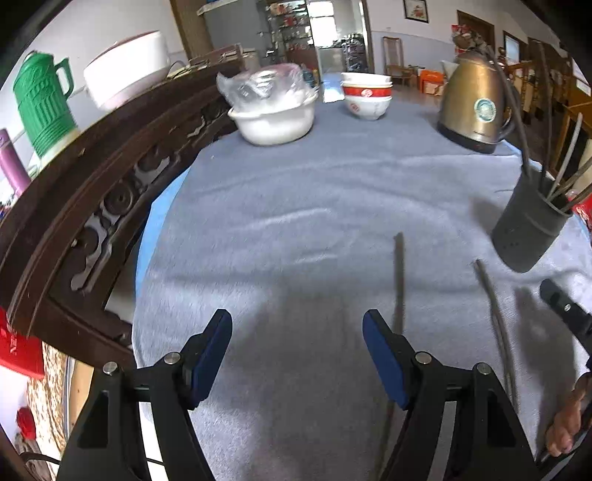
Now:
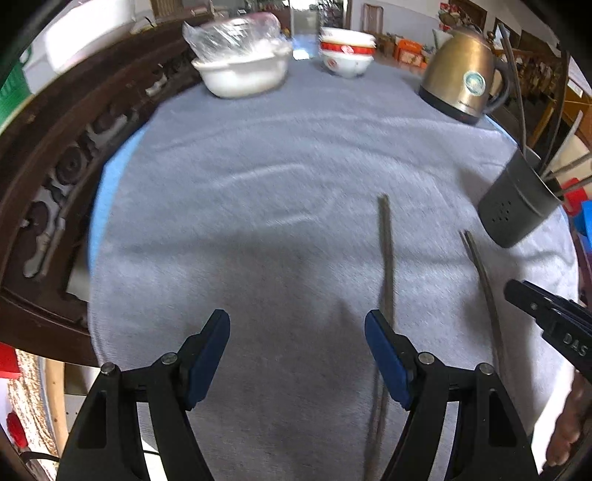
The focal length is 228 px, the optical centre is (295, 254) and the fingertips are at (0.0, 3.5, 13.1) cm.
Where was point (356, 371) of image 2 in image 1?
[364, 389]
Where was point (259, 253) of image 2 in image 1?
[287, 286]
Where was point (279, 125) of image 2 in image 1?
[307, 172]
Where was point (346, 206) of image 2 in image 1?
[365, 245]
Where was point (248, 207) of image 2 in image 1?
[278, 247]
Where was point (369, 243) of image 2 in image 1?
[383, 277]
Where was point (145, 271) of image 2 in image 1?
[187, 296]
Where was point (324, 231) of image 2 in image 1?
[344, 267]
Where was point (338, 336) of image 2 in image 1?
[351, 359]
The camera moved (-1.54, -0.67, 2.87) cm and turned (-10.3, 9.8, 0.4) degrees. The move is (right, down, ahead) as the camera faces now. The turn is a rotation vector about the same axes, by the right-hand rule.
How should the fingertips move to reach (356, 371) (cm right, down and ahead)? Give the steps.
Match in image 1: (364, 389)
Lens distortion: too large to triangulate
Depth ≈ 13.8 cm
Right of the camera ≈ 4.2 cm
Down from the camera ≈ 8.1 cm
From the fingertips = (right, down, depth) - fingertips = (4.2, 8.1, 13.8) - (0.0, 3.5, 13.1) = (4.2, 4.6, 0.7) cm
Between the fingers? no
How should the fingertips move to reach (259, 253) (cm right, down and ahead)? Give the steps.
Match in image 1: (287, 286)
Lens distortion: too large to triangulate
Depth ≈ 18.1 cm
Right of the camera = (x - centre x) · depth / focal length = (259 - 295) · 18.1 / 228 = -2.9 cm
Down from the camera = (y - centre y) · depth / focal length = (253 - 254) · 18.1 / 228 = -0.1 cm
From the fingertips = (right, down, depth) - fingertips = (-2.9, -0.1, 18.1) - (0.0, 3.5, 13.1) = (-2.9, -3.6, 5.0) cm
Between the fingers? no
